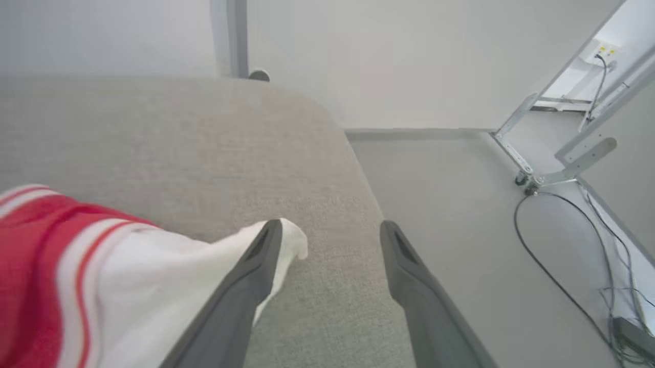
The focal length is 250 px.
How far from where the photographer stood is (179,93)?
0.285m

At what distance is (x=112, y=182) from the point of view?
7.62 inches

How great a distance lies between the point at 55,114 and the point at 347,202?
11.31 inches

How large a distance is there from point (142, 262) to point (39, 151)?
181 millimetres

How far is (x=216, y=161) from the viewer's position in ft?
0.760

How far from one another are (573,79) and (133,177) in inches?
86.54

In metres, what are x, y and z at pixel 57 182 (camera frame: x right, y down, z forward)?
(-0.201, -0.001, 0.183)

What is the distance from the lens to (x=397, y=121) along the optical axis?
0.781 metres

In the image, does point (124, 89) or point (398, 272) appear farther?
point (124, 89)

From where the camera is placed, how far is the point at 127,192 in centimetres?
19.1

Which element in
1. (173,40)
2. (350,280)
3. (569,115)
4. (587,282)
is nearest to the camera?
(350,280)

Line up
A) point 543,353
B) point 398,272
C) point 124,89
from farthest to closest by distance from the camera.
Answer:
point 543,353 > point 124,89 > point 398,272

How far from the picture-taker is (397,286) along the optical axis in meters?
0.085

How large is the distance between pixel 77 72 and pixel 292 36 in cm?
36.6

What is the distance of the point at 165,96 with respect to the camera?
0.275m

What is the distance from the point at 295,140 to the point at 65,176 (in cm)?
19.4

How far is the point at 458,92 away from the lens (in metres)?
0.772

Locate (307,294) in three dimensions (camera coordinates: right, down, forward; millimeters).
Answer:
(-13, 80, 182)

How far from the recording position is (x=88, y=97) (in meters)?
0.251

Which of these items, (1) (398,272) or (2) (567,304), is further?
(2) (567,304)

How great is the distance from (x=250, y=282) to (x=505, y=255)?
0.843 metres

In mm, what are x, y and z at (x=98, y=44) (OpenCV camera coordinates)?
(-345, -213, 371)
